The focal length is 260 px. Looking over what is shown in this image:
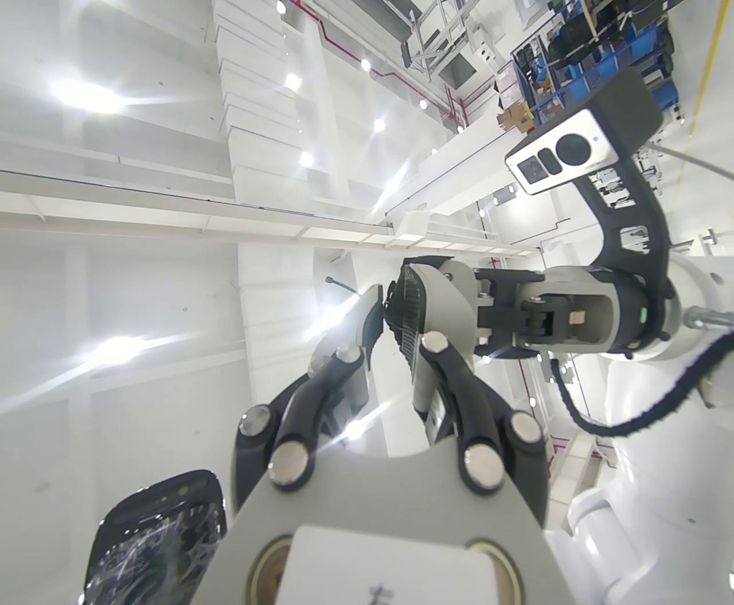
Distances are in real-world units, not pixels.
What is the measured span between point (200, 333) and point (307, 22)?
600.2 cm

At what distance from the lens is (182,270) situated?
153.01 inches

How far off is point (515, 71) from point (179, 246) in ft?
18.89

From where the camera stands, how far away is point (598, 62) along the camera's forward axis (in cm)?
327.8

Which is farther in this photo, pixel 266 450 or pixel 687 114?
pixel 687 114

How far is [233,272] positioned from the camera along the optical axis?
169.27 inches

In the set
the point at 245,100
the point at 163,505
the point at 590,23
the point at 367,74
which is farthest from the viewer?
the point at 367,74

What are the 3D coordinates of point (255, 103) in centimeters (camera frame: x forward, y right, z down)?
(403.6, -211.4, -284.1)

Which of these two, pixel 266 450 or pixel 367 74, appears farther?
pixel 367 74

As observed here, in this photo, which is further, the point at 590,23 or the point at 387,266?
the point at 387,266

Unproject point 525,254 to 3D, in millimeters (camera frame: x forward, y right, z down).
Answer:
(7293, 3915, -824)

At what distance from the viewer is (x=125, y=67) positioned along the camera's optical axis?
10.946 feet

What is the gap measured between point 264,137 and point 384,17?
150.93 inches

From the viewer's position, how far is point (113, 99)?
3.27 meters

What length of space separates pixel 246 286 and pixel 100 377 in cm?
201.6

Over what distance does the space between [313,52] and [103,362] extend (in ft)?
20.14

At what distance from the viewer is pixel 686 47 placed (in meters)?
2.63

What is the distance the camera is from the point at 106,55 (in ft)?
10.51

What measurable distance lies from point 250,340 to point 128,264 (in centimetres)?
195.9

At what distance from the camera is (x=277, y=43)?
4.32 m

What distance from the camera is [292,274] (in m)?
4.99

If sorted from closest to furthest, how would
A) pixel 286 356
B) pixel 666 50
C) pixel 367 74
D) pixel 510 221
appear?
pixel 666 50
pixel 286 356
pixel 367 74
pixel 510 221

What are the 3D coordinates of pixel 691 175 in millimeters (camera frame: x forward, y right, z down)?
(3849, 4573, -1624)
